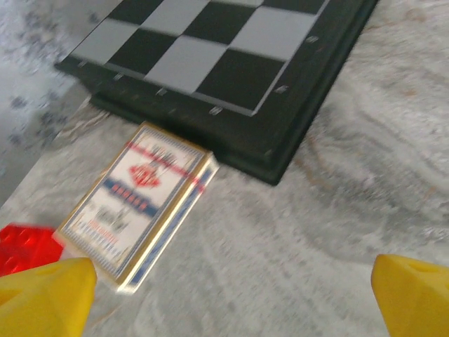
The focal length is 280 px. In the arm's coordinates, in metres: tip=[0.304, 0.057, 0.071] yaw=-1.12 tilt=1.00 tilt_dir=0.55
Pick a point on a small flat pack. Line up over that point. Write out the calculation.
Small flat pack: pixel (137, 207)
Going straight down, the gripper lands at: (245, 290)
Error right in the picture ≈ -0.060 m
Error up in the picture ≈ 0.044 m
Picture right, in the arm's axes = (cos(yaw), sin(yaw)) = (cos(-1.12), sin(-1.12)) = (0.436, -0.900)
Picture up, in the arm's axes = (-sin(yaw), cos(yaw)) = (0.900, 0.436)
Move = error right × picture right + error up × picture up = -0.060 × (0.436, -0.900) + 0.044 × (0.900, 0.436) = (0.013, 0.073) m
New position = tip + move = (0.304, 0.057) + (0.013, 0.073) = (0.317, 0.130) m
Distance to move = √(0.013² + 0.073²) = 0.074 m
Already lined up (within 0.02 m)? 0.074 ≥ 0.02, so no
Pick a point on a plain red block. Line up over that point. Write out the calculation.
Plain red block: pixel (21, 246)
Going straight down, the gripper lands at: (245, 290)
Error right in the picture ≈ -0.133 m
Error up in the picture ≈ 0.024 m
Picture right, in the arm's axes = (cos(yaw), sin(yaw)) = (cos(-1.12), sin(-1.12)) = (0.436, -0.900)
Picture up, in the arm's axes = (-sin(yaw), cos(yaw)) = (0.900, 0.436)
Move = error right × picture right + error up × picture up = -0.133 × (0.436, -0.900) + 0.024 × (0.900, 0.436) = (-0.036, 0.130) m
New position = tip + move = (0.304, 0.057) + (-0.036, 0.130) = (0.268, 0.187) m
Distance to move = √((-0.036)² + 0.130²) = 0.135 m
Already lined up (within 0.02 m)? 0.135 ≥ 0.02, so no
